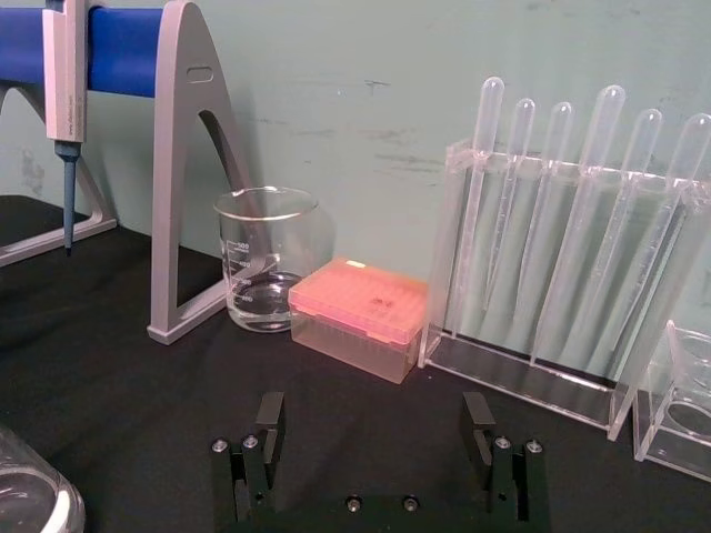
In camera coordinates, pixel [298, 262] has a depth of 39 centimetres.
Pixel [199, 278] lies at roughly 50 centimetres from the camera.
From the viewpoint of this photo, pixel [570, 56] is 29 centimetres away.
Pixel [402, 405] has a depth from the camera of 33 centimetres.
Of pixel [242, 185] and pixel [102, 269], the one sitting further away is pixel [102, 269].
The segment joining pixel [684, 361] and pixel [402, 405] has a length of 20 centimetres.
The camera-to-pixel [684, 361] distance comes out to 29 centimetres.
